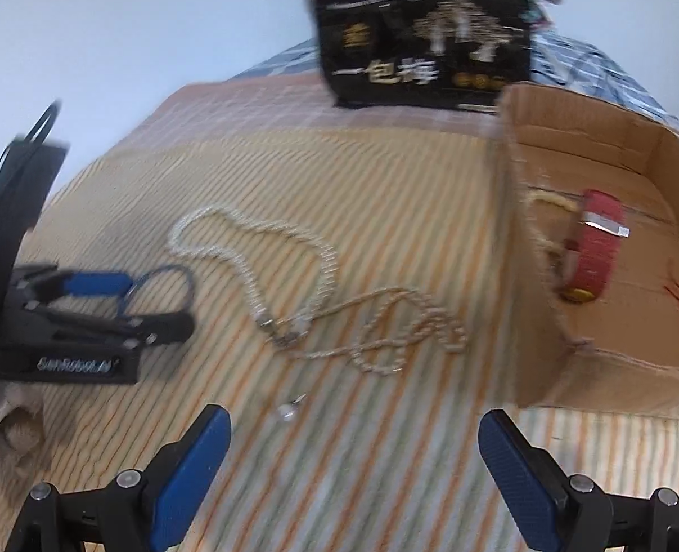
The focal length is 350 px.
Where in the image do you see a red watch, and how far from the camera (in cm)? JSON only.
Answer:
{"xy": [596, 247], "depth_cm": 11.8}

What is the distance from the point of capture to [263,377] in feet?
0.548

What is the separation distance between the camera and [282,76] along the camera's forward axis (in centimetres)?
54.2

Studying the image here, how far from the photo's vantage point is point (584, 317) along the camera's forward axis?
148mm

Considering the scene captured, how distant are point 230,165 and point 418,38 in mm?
237

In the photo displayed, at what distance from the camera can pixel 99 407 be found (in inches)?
6.68

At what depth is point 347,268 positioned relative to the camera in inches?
8.04

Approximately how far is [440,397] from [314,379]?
2.37 inches

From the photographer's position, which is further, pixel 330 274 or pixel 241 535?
pixel 330 274

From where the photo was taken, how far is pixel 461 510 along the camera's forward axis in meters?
0.110

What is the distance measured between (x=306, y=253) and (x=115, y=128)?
0.544m

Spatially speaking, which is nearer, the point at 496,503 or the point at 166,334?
the point at 496,503

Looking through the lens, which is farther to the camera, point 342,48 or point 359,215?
point 342,48

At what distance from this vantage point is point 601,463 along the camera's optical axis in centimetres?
10.5

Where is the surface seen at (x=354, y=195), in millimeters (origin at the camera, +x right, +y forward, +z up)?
(11, 253, 60)

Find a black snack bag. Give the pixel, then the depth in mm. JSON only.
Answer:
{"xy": [426, 50], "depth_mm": 306}

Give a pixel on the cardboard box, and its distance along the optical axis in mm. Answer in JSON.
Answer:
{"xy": [534, 236], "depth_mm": 115}

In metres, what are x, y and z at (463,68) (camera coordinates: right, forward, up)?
(0.128, 0.304, 0.225)

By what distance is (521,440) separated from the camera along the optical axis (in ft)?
0.259

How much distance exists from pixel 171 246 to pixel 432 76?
1.015 ft
